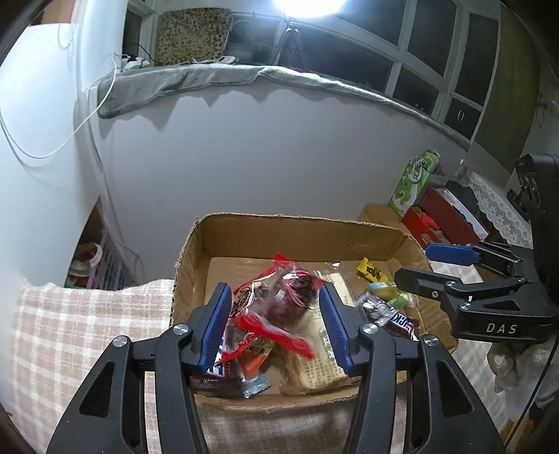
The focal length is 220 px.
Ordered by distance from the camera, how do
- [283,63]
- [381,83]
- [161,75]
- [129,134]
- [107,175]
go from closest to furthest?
[161,75] → [129,134] → [107,175] → [283,63] → [381,83]

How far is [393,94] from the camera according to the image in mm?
1190

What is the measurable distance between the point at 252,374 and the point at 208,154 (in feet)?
1.690

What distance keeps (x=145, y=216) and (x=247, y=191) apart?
337 millimetres

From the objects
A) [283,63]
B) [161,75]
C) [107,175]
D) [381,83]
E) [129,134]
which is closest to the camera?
[161,75]

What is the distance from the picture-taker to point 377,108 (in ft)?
1.738

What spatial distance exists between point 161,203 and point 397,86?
171.6 centimetres

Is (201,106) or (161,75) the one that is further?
(201,106)

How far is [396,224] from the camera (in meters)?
0.784

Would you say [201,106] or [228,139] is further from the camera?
[228,139]

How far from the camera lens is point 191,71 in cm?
35.3

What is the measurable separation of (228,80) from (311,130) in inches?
10.45

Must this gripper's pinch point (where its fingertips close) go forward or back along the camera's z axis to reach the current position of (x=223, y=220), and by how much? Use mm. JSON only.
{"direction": "forward", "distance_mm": 81}

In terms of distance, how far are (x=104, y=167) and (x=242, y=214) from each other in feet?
1.688

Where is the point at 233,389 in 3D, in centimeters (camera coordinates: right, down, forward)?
(-3.4, 12.8, 13.9)

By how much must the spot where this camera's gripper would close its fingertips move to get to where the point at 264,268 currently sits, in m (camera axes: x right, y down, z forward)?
(-0.012, 0.005, 0.111)

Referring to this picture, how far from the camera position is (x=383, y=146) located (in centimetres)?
64.3

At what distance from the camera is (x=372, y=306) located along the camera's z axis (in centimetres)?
19.8

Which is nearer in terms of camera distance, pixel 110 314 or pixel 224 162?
pixel 110 314

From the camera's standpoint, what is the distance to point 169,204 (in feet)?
1.930

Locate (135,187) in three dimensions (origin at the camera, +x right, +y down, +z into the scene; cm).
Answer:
(-39.8, -12.8, 51.1)

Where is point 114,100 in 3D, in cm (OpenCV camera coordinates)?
(-37.4, -30.7, 32.3)

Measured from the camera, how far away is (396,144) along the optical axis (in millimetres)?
645

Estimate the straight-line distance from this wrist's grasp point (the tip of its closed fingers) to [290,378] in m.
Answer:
0.083

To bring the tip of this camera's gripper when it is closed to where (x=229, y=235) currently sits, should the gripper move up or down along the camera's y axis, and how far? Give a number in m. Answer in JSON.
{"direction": "up", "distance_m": 0.032}

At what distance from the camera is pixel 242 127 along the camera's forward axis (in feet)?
1.622

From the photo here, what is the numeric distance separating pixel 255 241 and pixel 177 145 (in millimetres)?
404
